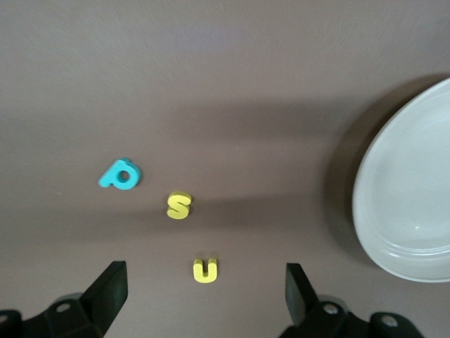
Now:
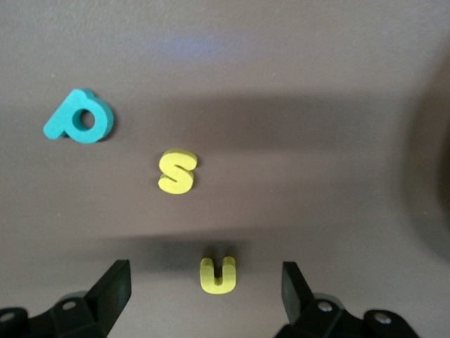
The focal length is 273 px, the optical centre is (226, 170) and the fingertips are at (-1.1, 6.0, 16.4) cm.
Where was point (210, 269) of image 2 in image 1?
[200, 266]
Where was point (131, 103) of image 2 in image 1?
[151, 165]
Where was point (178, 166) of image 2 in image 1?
[179, 203]
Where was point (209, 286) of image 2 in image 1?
[200, 278]
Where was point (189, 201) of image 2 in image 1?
[186, 223]
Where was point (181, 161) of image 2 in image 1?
[181, 200]
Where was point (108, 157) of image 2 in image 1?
[136, 197]
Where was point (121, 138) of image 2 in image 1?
[145, 185]
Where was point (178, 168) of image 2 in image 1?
[179, 204]
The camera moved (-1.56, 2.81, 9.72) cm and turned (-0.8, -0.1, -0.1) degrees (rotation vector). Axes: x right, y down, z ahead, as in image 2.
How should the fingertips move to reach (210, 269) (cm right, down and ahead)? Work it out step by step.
Match in image 1: (200, 266)
Lens distortion: small
With the camera's turn undone = (200, 266) rotated by (0.8, 0.1, 0.1) degrees = (200, 262)
Parallax in x = 200 - 210 = -10 px
Pixels from centre = 200 - 226 = -26 px
Depth = (focal length × move right - pixels from centre × move ahead) / parallax = (273 × (-1.56) - (-26) × 9.72) / (-10) = (-425.88 - (-252.72)) / (-10) = -173.16 / (-10) = 17.3 cm
Right of the camera = (x - centre x) × depth / focal length = (210 - 226) × 17.3 / 273 = -1.0 cm
Down from the camera = (y - centre y) × depth / focal length = (269 - 170) × 17.3 / 273 = 6.3 cm
From the fingertips = (right, down, depth) - fingertips = (-1.0, 6.3, 17.3) - (-1.1, 6.0, 16.4) = (0.1, 0.3, 0.9) cm
Is that point where the fingertips would close? maybe
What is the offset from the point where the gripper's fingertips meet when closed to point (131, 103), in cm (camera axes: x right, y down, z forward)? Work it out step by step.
Match in image 1: (151, 165)
Lens distortion: small
With the camera's turn undone = (151, 165) rotated by (0.8, 0.1, 0.1) degrees = (151, 161)
Parallax in y = 161 - 103 = 58 px
Pixels from centre = 161 - 170 = -9 px
Depth = (focal length × move down - pixels from centre × move ahead) / parallax = (273 × 2.81 - (-9) × 9.72) / 58 = (767.13 - (-87.48)) / 58 = 854.61 / 58 = 14.7 cm
Right of the camera = (x - centre x) × depth / focal length = (131 - 226) × 14.7 / 273 = -5.1 cm
Down from the camera = (y - centre y) × depth / focal length = (103 - 170) × 14.7 / 273 = -3.6 cm
From the fingertips = (right, down, depth) - fingertips = (-5.1, -3.6, 14.7) - (-1.1, 6.0, 16.4) = (-4.0, -9.6, -1.7) cm
Is that point where the fingertips would close? no
